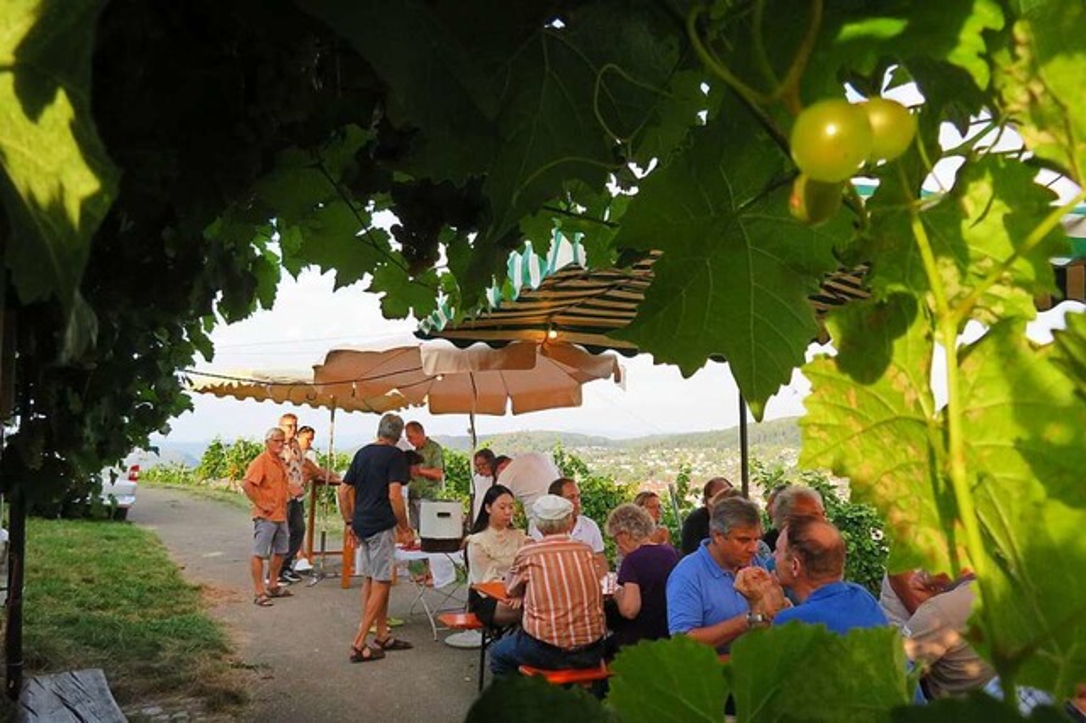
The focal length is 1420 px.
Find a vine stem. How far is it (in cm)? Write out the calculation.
Pixel: (951, 403)
Edges: (913, 206), (978, 576)
Apparent size = sqrt((978 - 913)^2 + (576 - 206)^2) = 376 px
Real size: about 8.5 cm
Distance from the camera = focal length * real size / apparent size = 1420 * 8.5 / 376 = 32.1 cm
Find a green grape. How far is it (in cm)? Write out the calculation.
Pixel: (832, 140)
Edges: (811, 177), (850, 104)
Apparent size = sqrt((850 - 811)^2 + (177 - 104)^2) = 83 px
Real size: about 1.8 cm
Distance from the camera = focal length * real size / apparent size = 1420 * 1.8 / 83 = 30.8 cm
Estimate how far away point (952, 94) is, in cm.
35.0
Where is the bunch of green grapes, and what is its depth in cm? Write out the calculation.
Pixel: (842, 150)
Edges: (789, 199), (895, 100)
Apparent size = sqrt((895 - 789)^2 + (199 - 100)^2) = 145 px
Real size: about 3.2 cm
Distance from the camera = focal length * real size / apparent size = 1420 * 3.2 / 145 = 31.3 cm
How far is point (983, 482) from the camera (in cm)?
32.2
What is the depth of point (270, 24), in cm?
40.9
